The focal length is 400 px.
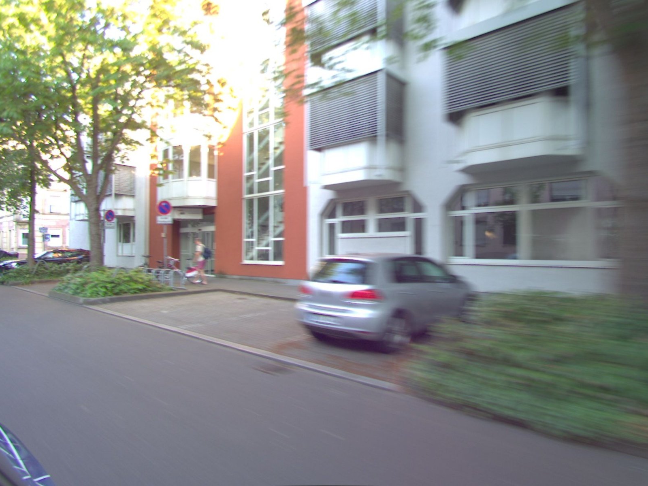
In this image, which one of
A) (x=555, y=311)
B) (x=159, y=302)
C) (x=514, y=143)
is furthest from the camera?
(x=159, y=302)

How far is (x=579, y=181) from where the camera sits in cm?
1057

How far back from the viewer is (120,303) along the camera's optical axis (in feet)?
38.7

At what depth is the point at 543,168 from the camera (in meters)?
9.56

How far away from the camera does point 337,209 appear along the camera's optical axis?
1505 centimetres

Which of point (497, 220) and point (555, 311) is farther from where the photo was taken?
point (497, 220)

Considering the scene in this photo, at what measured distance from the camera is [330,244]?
1476 centimetres

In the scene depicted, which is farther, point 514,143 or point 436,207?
point 436,207

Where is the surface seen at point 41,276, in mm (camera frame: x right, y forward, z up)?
(-12902, 18652, -1487)

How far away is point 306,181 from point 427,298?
374 inches

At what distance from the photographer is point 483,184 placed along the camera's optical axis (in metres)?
10.8

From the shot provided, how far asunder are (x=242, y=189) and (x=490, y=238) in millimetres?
10428

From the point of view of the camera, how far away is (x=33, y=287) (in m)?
17.6

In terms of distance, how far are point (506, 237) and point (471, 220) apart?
5.66m

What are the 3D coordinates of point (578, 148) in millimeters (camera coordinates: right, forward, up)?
(5382, 8468, 1944)

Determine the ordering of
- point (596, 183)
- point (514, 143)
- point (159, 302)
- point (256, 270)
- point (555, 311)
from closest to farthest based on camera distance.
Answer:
point (555, 311), point (514, 143), point (596, 183), point (159, 302), point (256, 270)

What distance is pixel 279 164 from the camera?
17.3 metres

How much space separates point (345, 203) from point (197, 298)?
5.83 meters

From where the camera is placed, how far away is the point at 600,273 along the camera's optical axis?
900cm

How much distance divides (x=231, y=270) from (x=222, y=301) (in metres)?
6.20

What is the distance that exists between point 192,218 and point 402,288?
15.7 meters

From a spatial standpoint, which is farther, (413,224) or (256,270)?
(256,270)

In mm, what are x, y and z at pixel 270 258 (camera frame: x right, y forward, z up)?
(-2469, 18687, -708)
